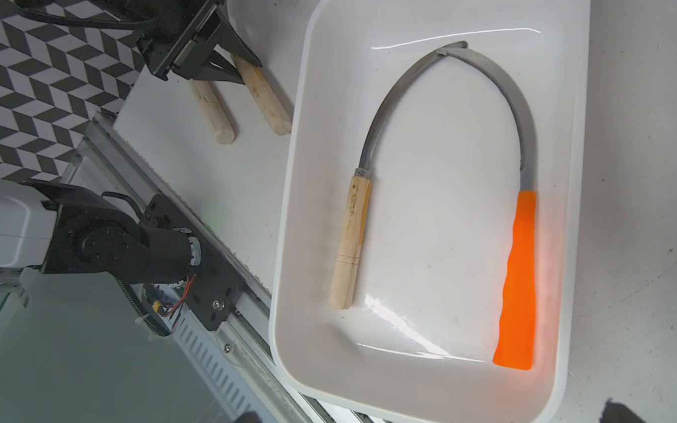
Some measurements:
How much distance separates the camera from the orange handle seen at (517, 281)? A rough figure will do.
Roughly 26 cm from the viewpoint.
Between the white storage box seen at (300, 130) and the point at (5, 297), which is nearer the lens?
the white storage box seen at (300, 130)
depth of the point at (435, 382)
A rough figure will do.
About 27 cm.
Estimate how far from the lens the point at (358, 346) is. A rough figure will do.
That's 32 cm.
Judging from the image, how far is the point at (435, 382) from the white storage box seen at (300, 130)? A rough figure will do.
Looks like 24 cm.
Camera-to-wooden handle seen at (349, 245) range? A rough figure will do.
That's 33 cm.
